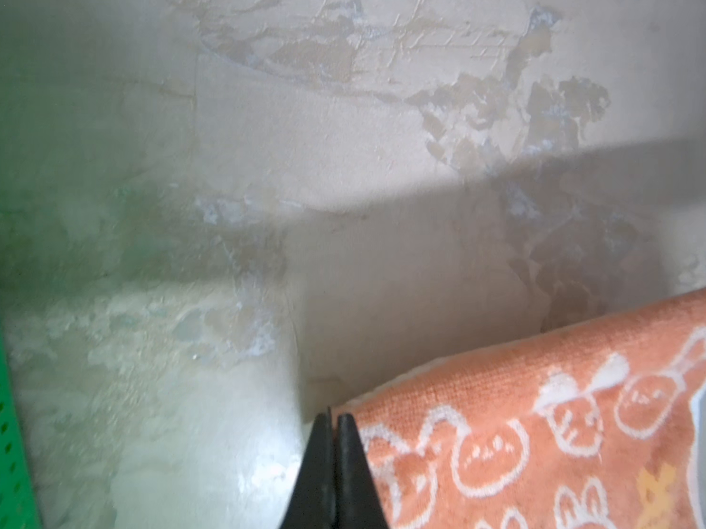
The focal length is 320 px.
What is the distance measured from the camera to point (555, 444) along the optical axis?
19.8 cm

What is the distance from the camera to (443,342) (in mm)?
184

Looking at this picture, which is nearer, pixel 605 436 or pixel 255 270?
pixel 255 270

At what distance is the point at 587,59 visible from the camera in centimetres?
20.0

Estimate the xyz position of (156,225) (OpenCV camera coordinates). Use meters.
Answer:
(-0.090, -0.017, 0.141)

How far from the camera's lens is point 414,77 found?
170mm

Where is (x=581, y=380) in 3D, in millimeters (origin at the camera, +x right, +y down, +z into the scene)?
(104, 49, 153)

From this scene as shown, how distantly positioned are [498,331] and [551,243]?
6.1 centimetres

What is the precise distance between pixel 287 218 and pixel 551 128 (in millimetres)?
167

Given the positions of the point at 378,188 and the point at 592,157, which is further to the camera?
the point at 592,157

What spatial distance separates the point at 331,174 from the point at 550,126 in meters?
0.139

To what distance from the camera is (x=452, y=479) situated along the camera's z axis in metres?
0.177

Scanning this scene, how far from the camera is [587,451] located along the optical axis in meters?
0.206

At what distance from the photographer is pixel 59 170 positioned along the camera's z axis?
0.129 m

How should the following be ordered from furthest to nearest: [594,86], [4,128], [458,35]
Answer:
[594,86] > [458,35] > [4,128]

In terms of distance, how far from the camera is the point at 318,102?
0.157 meters

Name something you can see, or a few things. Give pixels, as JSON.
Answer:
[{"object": "lifted orange towel", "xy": [515, 420]}]

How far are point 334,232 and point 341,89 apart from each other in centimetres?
6.8
